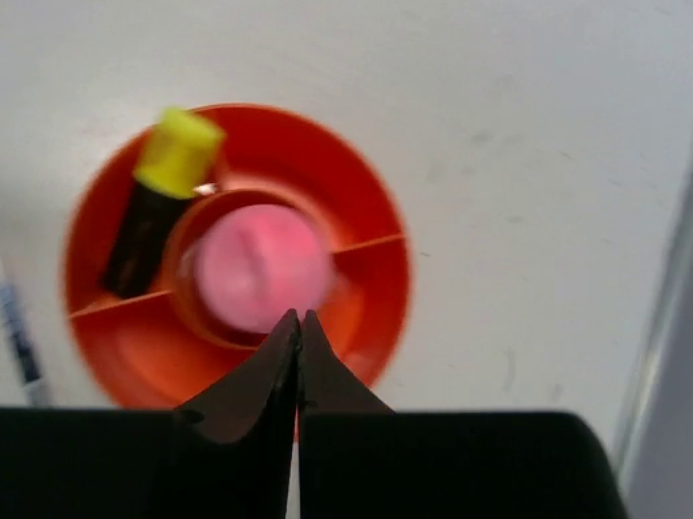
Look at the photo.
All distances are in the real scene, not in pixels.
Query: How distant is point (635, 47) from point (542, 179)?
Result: Best guess: 13.7 cm.
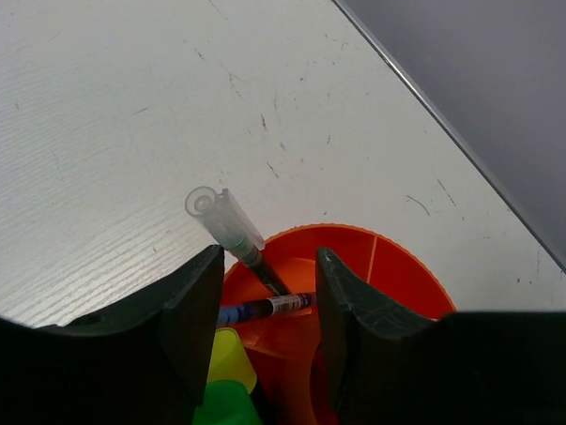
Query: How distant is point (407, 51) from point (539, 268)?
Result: Best guess: 26.8 cm.
